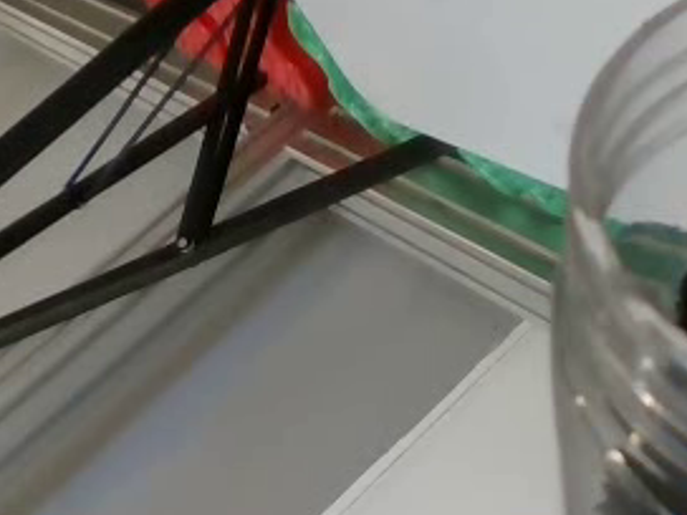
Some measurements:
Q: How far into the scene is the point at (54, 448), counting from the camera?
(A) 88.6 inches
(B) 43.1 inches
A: (B) 43.1 inches
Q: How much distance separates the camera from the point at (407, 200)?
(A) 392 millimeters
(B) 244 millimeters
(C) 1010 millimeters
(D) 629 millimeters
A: (C) 1010 millimeters
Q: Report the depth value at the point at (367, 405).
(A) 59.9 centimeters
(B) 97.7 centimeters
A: (B) 97.7 centimeters
